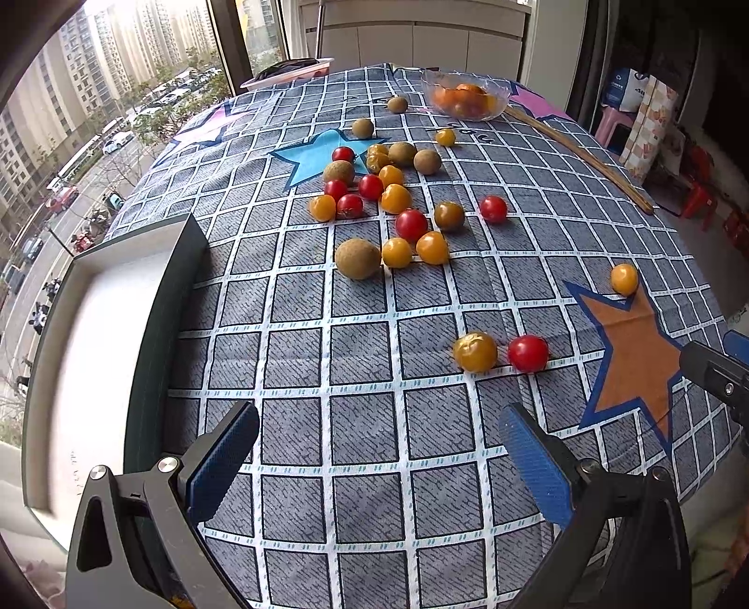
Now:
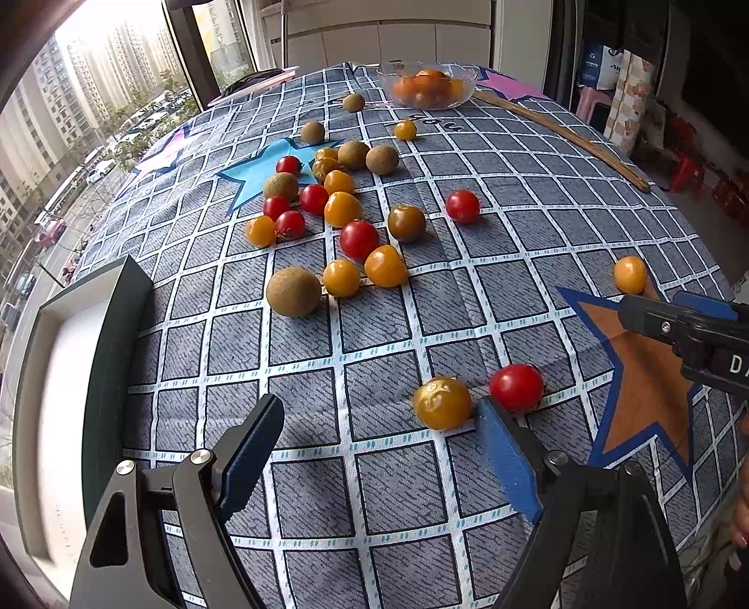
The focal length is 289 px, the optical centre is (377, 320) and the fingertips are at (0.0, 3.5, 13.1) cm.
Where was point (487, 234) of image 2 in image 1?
[511, 233]
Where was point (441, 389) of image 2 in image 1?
[477, 338]
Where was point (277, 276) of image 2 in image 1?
[348, 243]
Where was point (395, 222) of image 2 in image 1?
[441, 215]
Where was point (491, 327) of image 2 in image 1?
[511, 303]
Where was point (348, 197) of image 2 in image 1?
[402, 189]
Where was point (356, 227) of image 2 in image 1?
[410, 214]
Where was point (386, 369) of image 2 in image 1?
[431, 325]
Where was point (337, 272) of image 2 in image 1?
[395, 247]
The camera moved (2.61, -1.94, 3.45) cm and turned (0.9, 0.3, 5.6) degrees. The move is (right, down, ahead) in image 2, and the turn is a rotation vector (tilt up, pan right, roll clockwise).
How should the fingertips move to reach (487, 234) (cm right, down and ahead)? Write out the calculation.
Match in image 1: (511, 233)
Lens distortion: too large to triangulate
Estimated depth: about 16.7 cm
Right of the camera: about 6.9 cm
Down from the camera: about -5.4 cm
From the fingertips = (right, down, depth) - fingertips = (6.9, -5.4, 16.7) - (0.0, 3.5, 13.1) = (6.9, -8.9, 3.6) cm
Between the fingers? no
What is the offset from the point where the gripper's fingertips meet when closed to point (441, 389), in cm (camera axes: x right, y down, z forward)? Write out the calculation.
Match in image 1: (477, 338)
Lens distortion: small
Corrected for the turn = (477, 338) rotated by (-0.9, -0.3, -5.6) degrees = (477, 333)
Parallax in y = 333 - 389 = -56 px
Pixels from centre = 333 - 320 = 13 px
Depth = (focal length * move down - pixels from centre * move ahead) / parallax = (289 * (-1.94) - 13 * 3.45) / (-56) = (-560.66 - 44.85) / (-56) = -605.51 / (-56) = 10.8 cm
Right of the camera: about 2.5 cm
Down from the camera: about 2.7 cm
From the fingertips = (right, down, depth) - fingertips = (2.5, 2.7, 10.8) - (0.0, 3.5, 13.1) = (2.5, -0.8, -2.3) cm
Between the fingers? maybe
